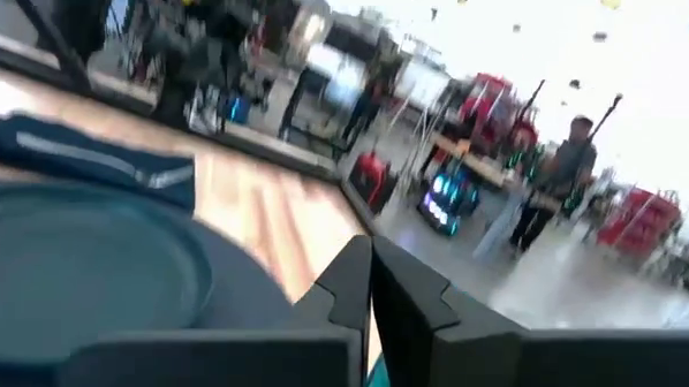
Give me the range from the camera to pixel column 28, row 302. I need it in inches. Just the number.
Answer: 9.9
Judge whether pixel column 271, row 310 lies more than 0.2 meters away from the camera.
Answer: yes
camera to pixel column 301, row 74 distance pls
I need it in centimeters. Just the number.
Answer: 360.3
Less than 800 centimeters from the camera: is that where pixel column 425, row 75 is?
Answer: yes
